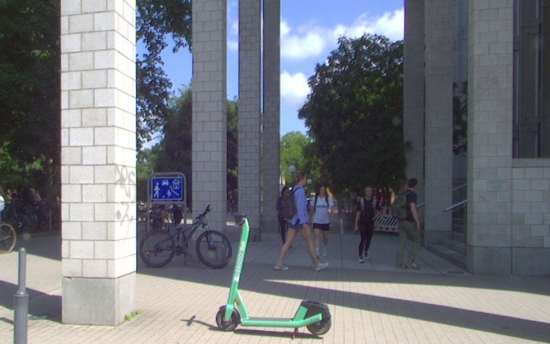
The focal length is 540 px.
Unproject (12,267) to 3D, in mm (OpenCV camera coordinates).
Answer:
(-5148, 1783, 9925)

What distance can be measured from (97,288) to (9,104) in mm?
12614

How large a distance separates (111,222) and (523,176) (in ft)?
26.0

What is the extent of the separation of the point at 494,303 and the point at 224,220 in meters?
5.60

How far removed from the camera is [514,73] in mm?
10698

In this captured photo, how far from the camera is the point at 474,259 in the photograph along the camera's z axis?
1063cm

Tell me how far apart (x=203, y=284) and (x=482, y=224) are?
5474 millimetres

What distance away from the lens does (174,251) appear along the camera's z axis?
44.6 ft

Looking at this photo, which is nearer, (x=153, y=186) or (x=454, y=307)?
(x=454, y=307)

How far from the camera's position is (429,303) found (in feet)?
23.0

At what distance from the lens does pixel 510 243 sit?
1056cm

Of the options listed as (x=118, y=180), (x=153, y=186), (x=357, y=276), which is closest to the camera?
(x=118, y=180)

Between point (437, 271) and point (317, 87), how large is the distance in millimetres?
14296

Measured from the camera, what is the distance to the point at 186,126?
2130 inches

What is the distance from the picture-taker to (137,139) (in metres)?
6.28

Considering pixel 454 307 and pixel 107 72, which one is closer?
pixel 107 72

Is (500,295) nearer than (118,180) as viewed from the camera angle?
No

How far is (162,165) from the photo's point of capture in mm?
54242

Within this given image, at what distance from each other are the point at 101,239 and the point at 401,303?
3820 millimetres

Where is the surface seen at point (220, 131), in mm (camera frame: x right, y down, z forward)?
(-1149, -804, 11231)

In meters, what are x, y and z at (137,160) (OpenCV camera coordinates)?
(-1.64, -0.14, 6.28)

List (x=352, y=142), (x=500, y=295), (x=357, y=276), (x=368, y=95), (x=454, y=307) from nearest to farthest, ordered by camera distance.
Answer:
(x=454, y=307) → (x=500, y=295) → (x=357, y=276) → (x=352, y=142) → (x=368, y=95)

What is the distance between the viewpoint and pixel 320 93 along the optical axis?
23.8 m
